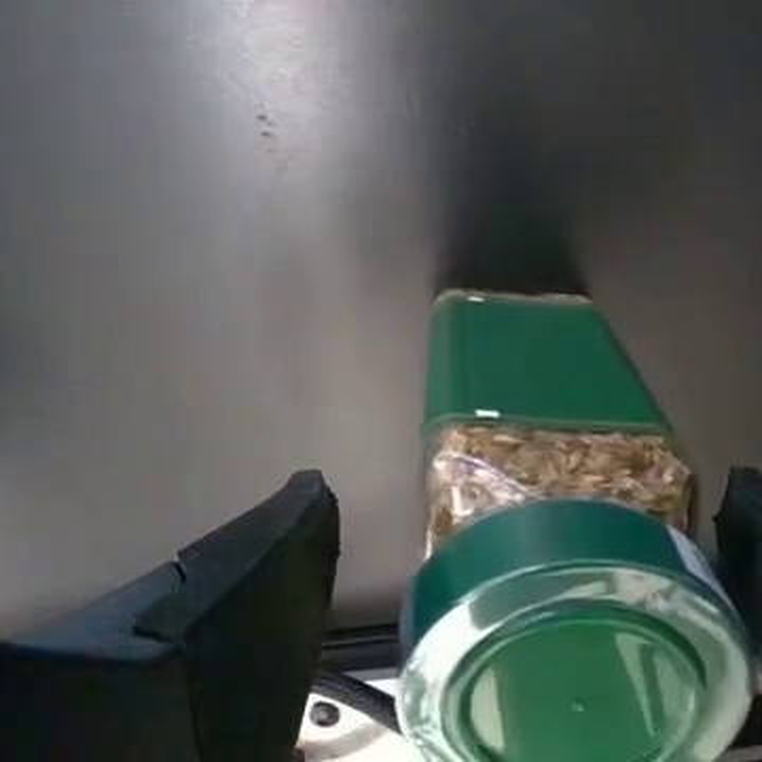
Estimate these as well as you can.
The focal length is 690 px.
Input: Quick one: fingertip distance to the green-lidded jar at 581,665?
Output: 33 mm
